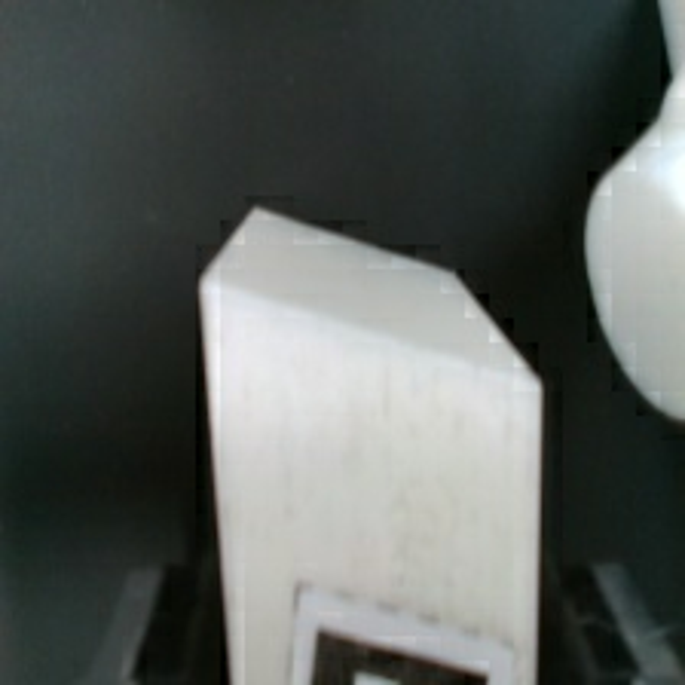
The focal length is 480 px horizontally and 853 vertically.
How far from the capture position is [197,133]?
0.260ft

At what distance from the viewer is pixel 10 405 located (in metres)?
0.085

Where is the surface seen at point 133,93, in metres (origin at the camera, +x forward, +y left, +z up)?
(0.078, 0.035, 0.022)

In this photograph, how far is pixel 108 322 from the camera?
0.083 m

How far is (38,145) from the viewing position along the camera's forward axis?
0.259ft

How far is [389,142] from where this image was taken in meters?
0.080

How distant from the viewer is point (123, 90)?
0.078 metres

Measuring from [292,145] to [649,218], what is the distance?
5.1 centimetres

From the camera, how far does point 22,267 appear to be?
8.2 centimetres

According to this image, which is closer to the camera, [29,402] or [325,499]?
[325,499]

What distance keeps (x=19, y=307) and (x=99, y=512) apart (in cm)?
2.4

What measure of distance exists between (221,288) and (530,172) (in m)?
0.057

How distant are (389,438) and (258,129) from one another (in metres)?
0.043

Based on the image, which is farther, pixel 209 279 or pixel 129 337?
pixel 129 337

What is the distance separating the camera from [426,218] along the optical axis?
0.270 ft

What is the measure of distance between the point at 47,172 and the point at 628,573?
0.365 feet

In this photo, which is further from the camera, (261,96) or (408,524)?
(261,96)

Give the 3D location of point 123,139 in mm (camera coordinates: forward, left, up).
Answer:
(79, 36, 18)

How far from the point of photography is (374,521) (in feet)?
0.168

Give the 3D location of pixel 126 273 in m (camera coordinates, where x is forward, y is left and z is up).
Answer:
(0.082, 0.037, 0.006)
